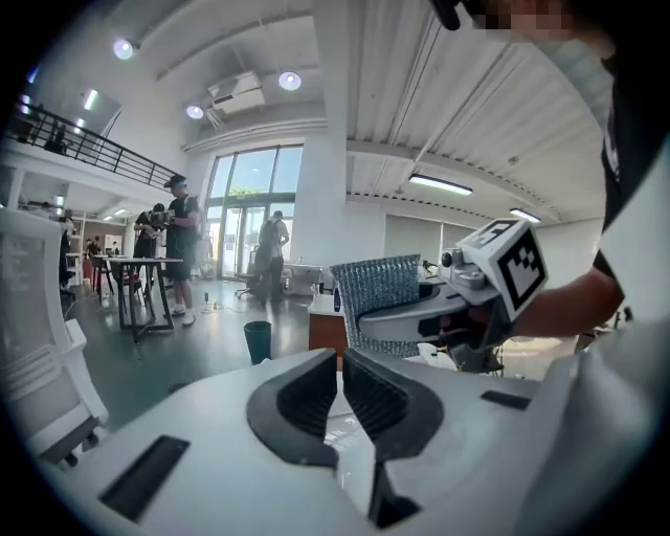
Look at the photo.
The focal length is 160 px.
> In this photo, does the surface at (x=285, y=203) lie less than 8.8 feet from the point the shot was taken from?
No.
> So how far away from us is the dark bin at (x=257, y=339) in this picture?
3.6 feet.
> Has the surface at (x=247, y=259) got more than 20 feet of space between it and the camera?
No.
